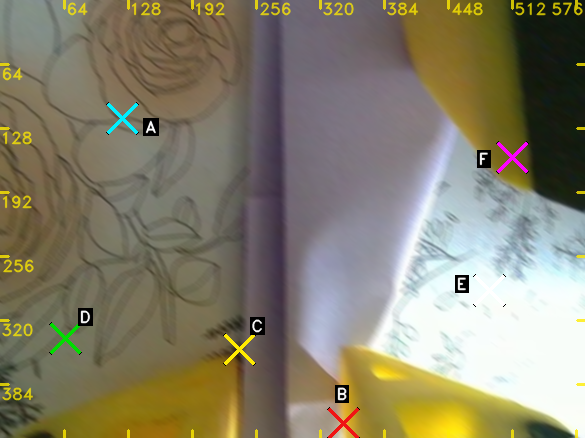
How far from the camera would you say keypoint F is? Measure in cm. The camera is 6.2 cm from keypoint F.
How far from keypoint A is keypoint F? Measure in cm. That's roughly 6.1 cm.
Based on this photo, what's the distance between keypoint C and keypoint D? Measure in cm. ~3.2 cm
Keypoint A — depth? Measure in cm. 8.2 cm from the camera.
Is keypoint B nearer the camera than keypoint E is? yes
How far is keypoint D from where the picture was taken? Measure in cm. It's about 8.1 cm away.
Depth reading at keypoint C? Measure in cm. It's 9.6 cm away.
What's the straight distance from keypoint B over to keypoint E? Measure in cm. Somewhere around 5.4 cm.
